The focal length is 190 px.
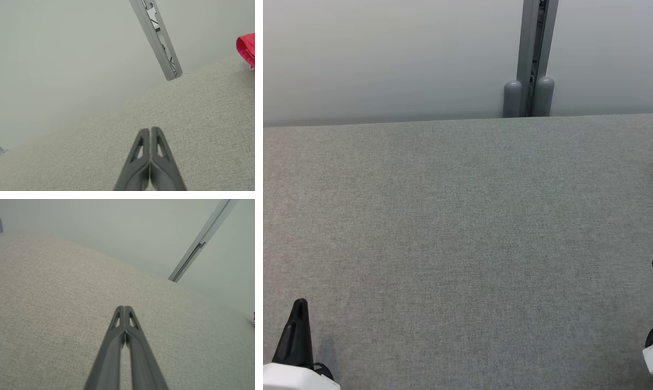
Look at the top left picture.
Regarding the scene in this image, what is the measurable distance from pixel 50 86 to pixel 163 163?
0.782 metres

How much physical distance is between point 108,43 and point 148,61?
6.03 inches

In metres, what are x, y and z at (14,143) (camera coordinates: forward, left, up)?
(0.998, 0.566, -0.243)

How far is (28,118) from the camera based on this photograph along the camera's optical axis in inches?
35.19

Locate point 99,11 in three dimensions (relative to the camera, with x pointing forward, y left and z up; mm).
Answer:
(613, 86, 264)

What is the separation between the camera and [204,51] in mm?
628

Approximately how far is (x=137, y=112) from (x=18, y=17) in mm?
558

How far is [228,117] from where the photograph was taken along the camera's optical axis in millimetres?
223

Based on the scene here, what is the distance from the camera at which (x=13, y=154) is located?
1.905 feet

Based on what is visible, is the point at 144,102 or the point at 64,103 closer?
the point at 144,102

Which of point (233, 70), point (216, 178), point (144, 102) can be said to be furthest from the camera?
point (144, 102)

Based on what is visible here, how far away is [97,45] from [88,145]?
418mm

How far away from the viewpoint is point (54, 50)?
70.4cm

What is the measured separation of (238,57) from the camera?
1.085 feet

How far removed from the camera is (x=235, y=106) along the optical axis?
232mm

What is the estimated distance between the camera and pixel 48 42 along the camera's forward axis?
0.689 metres

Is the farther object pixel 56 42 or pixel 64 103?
pixel 64 103

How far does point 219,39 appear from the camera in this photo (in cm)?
59.5

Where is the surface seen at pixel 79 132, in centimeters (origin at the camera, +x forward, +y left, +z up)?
(42.4, 10.3, -8.0)

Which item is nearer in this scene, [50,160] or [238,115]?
[238,115]

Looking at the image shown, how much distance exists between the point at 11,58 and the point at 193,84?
690 millimetres

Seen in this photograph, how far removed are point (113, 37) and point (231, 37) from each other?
0.387 meters

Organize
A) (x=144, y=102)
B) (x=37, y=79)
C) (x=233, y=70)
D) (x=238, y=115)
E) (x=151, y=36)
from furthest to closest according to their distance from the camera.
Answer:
(x=37, y=79) → (x=151, y=36) → (x=144, y=102) → (x=233, y=70) → (x=238, y=115)
